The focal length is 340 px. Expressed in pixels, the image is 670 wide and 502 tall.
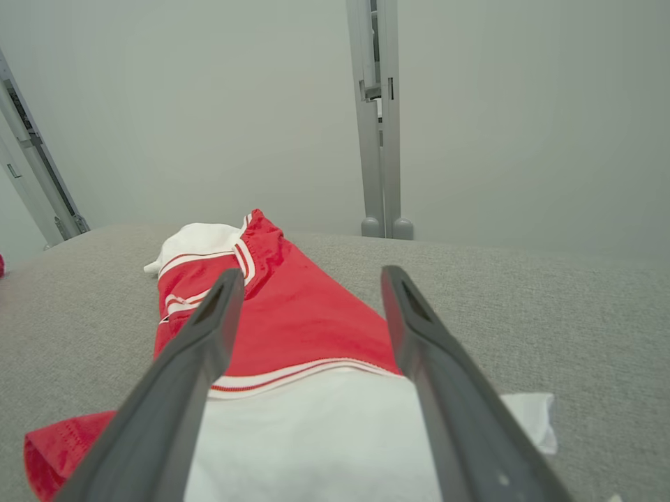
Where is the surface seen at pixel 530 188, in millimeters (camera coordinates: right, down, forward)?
(331, -107, 617)

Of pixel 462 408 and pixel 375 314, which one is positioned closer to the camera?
pixel 462 408

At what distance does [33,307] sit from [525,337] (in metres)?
0.468

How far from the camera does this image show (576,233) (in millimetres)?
627

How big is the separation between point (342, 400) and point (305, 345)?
0.084 metres

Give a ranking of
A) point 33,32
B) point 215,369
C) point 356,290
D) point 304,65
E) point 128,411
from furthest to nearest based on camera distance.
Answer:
point 33,32 > point 304,65 > point 356,290 > point 215,369 > point 128,411

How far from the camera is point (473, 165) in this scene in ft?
2.060

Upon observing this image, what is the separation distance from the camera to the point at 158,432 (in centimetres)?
5.8

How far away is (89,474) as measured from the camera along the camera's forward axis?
49 mm

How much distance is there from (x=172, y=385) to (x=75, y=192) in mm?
1307

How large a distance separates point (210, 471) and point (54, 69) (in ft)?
3.790

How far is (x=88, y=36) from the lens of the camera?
0.747m

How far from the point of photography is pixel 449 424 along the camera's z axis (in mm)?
68

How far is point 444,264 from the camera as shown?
335 mm

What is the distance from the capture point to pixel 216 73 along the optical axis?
2.284ft

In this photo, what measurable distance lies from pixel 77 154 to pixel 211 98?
22.25 inches

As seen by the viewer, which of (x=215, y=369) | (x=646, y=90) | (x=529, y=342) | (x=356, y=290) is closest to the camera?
(x=215, y=369)

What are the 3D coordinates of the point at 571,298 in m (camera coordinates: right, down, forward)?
(0.178, 0.036, 0.276)

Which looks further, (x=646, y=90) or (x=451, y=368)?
(x=646, y=90)

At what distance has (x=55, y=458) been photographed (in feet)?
0.535

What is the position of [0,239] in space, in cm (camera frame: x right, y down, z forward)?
(-81.3, -2.8, 74.0)

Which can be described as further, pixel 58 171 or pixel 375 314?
pixel 58 171

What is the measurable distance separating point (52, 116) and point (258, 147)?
70.6cm
